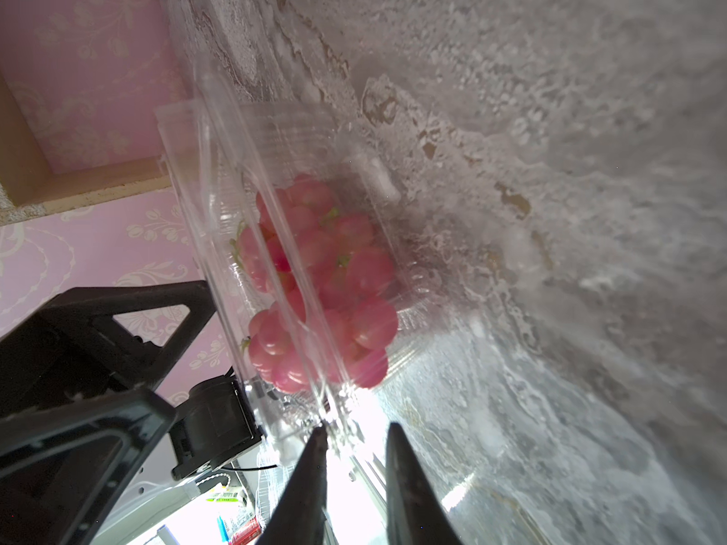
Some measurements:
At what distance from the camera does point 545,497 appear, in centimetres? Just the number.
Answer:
11.5
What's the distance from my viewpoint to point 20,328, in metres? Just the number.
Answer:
0.132
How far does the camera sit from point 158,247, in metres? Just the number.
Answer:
0.546
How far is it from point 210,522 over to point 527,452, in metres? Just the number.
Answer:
1.249
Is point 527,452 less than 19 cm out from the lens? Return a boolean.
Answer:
True
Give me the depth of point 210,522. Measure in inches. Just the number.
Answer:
38.9
